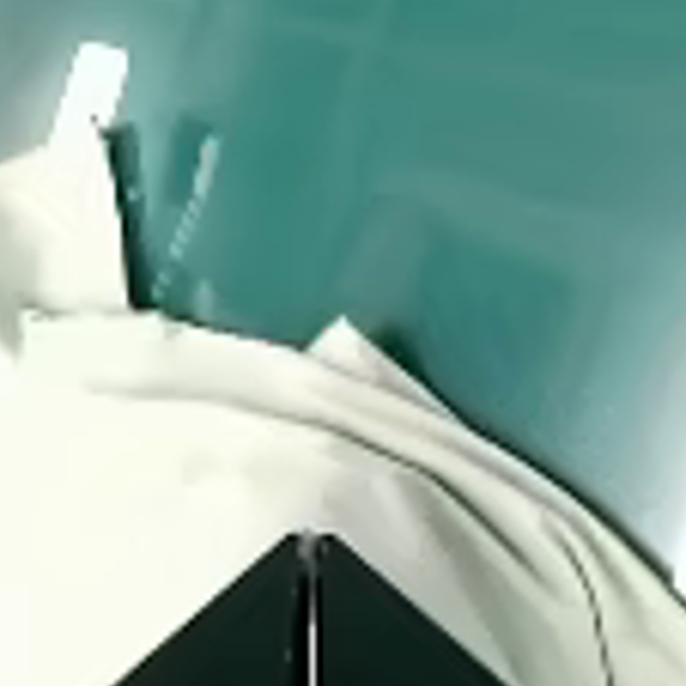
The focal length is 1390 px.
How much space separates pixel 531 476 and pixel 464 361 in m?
0.056

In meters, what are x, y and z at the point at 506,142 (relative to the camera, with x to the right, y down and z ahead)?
(0.062, -0.076, 0.534)

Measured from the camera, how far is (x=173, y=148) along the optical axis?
2.082 ft

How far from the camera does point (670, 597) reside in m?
0.467

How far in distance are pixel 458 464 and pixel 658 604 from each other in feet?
0.285

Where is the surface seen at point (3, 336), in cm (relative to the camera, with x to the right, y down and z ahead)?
(-16.4, -0.3, 66.0)

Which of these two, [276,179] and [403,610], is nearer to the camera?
[403,610]

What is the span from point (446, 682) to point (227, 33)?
530 mm

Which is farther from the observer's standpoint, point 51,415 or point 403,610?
point 51,415

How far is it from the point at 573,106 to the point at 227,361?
0.177 meters

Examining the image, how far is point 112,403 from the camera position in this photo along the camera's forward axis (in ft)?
2.023

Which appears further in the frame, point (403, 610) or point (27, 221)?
point (27, 221)

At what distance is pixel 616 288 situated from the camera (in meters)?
0.500

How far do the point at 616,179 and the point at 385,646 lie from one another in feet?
1.290

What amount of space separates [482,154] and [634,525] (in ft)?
0.500

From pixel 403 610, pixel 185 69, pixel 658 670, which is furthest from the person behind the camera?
pixel 185 69

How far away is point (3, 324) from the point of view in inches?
26.15

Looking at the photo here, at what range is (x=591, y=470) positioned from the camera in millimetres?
497

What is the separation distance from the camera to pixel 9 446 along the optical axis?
25.88 inches

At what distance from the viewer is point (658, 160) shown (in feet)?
1.631

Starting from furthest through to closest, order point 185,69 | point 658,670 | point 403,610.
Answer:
point 185,69 > point 658,670 > point 403,610

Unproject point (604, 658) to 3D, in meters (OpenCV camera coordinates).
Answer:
(0.087, 0.106, 0.473)

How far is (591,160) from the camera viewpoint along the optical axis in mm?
512
